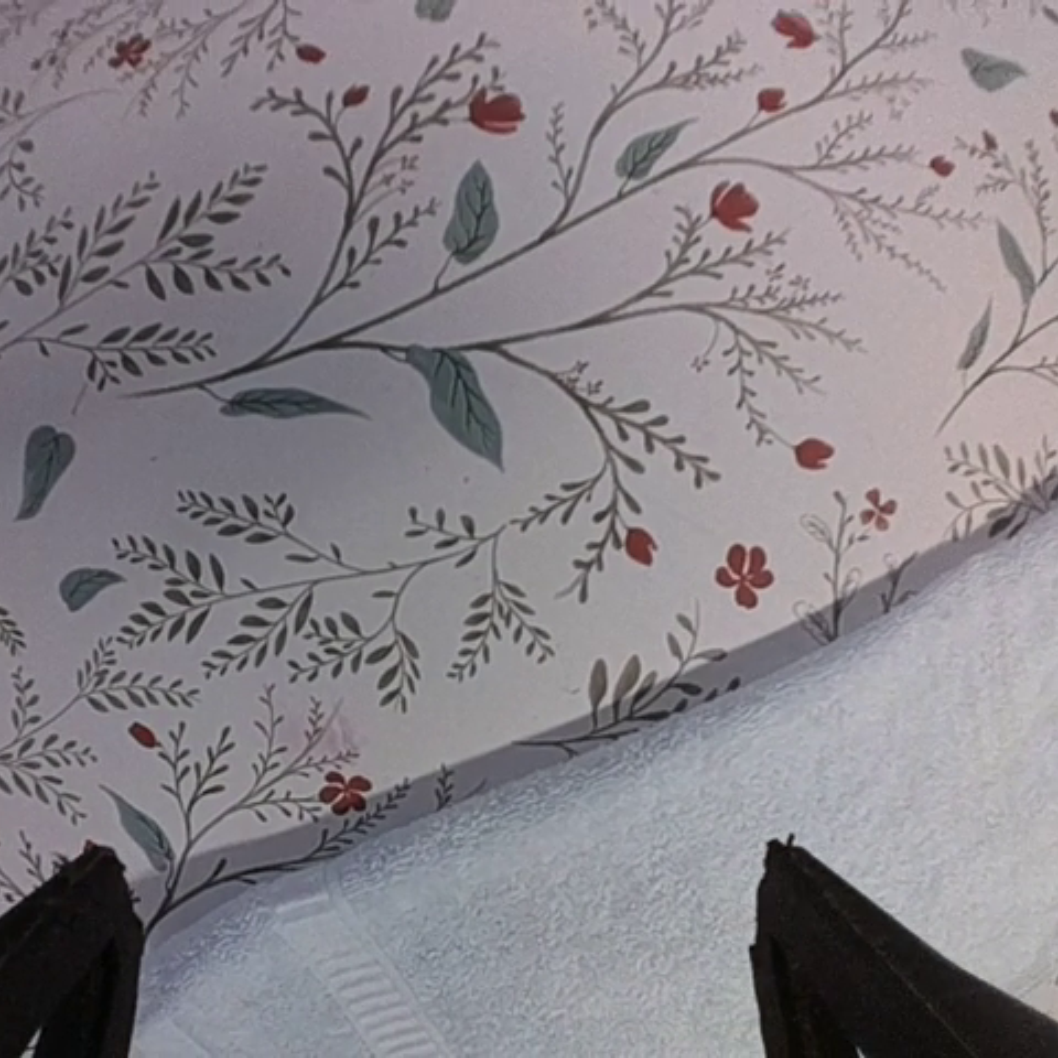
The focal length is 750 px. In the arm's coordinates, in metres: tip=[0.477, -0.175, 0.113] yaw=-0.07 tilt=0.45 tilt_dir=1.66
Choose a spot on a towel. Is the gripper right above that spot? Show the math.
Towel: pixel (957, 754)
Where the gripper would land: (476, 709)
Error right in the picture ~ 0.151 m
Error up in the picture ~ -0.021 m
Picture right, in the arm's axes = (cos(yaw), sin(yaw)) = (cos(-0.07), sin(-0.07)) = (0.998, -0.070)
Picture up, in the arm's axes = (-sin(yaw), cos(yaw)) = (0.070, 0.998)
Move = error right * picture right + error up * picture up = 0.151 * (0.998, -0.070) + (-0.021) * (0.070, 0.998) = (0.149, -0.032) m
New position = tip + move = (0.477, -0.175) + (0.149, -0.032) = (0.626, -0.207) m
Distance to move = sqrt(0.149**2 + (-0.032)**2) = 0.152 m
Lined up (within 0.02 m)? 0.152 >= 0.02, so no
